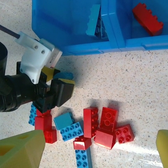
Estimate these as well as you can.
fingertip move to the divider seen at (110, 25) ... right by 1.7cm, up by 6.2cm, forward by 15.8cm
